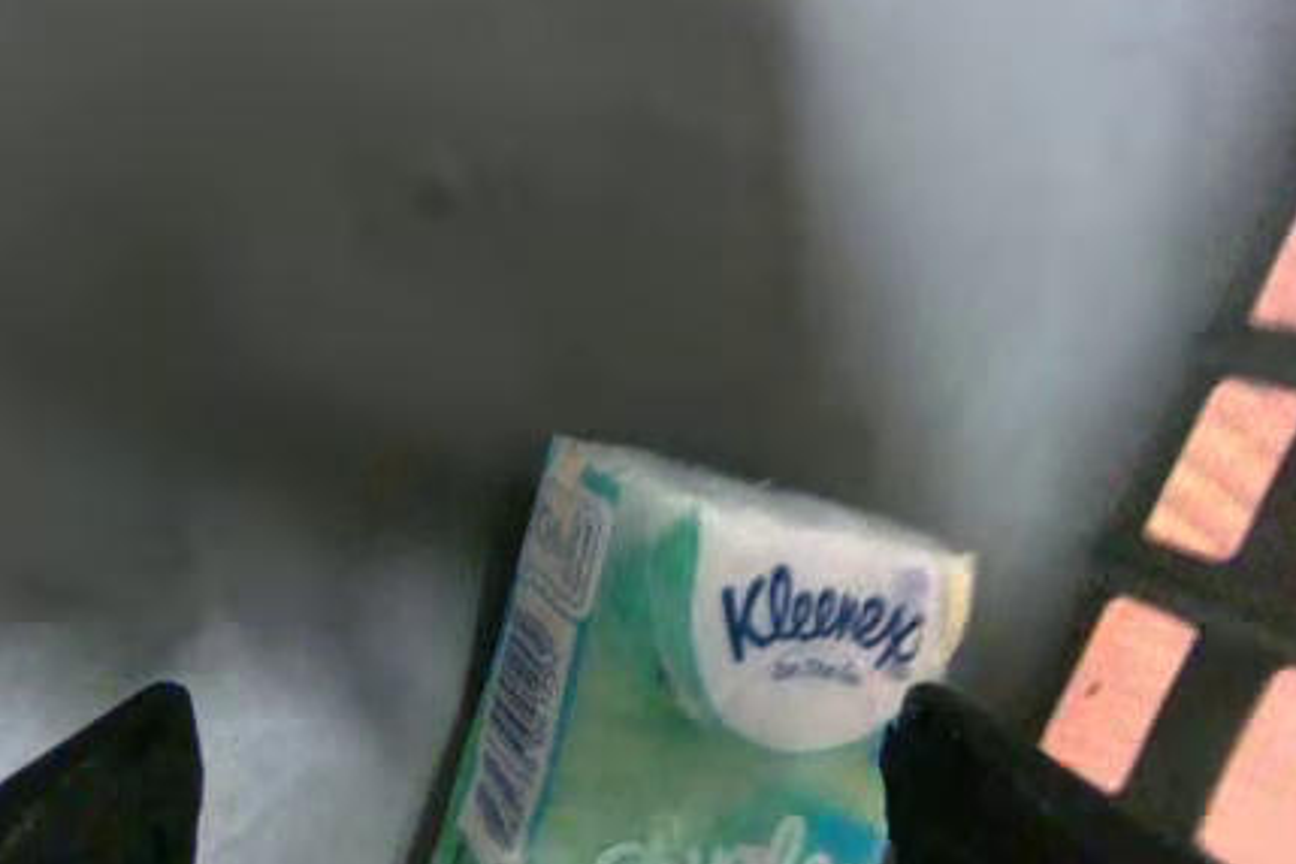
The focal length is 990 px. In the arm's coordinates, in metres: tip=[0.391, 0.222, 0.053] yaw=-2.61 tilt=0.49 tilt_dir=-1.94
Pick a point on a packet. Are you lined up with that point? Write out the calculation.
Packet: at (732, 617)
Going straight down, the gripper lands at: (435, 628)
Offset right in the picture ≈ 0.020 m
Offset up in the picture ≈ 0.011 m
Picture right, in the arm's axes = (cos(yaw), sin(yaw)) = (cos(-2.61), sin(-2.61)) = (-0.862, -0.507)
Picture up, in the arm's axes = (-sin(yaw), cos(yaw)) = (0.507, -0.862)
Move = offset right × picture right + offset up × picture up = 0.020 × (-0.862, -0.507) + 0.011 × (0.507, -0.862) = (-0.012, -0.020) m
New position = tip + move = (0.391, 0.222) + (-0.012, -0.020) = (0.379, 0.202) m
Distance to move = √((-0.012)² + (-0.020)²) = 0.023 m
Lined up (within 0.02 m)? 0.023 ≥ 0.02, so no
